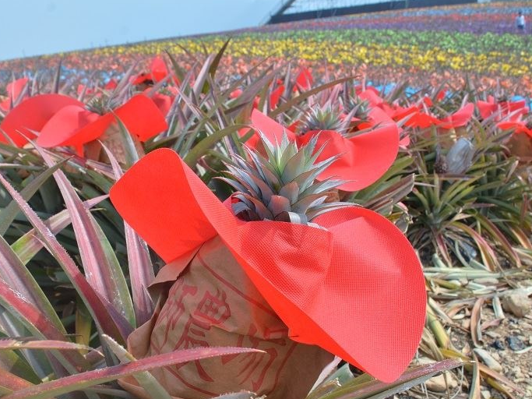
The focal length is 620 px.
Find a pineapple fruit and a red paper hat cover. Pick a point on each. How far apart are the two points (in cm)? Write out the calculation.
Pineapple fruit: pixel (234, 297), depth: about 59.2 cm
Red paper hat cover: pixel (294, 263), depth: about 54.6 cm
Difference across the image: about 6.3 cm
Depth difference = 59.2 - 54.6 = 4.6 cm
Straight-line distance = sqrt(difference across the image^2 + depth difference^2) = sqrt(6.3^2 + 4.6^2) = 7.8 cm
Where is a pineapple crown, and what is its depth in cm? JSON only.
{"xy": [282, 184], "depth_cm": 59.6}
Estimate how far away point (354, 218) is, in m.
0.631
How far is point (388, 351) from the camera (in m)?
0.553
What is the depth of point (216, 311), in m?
0.601
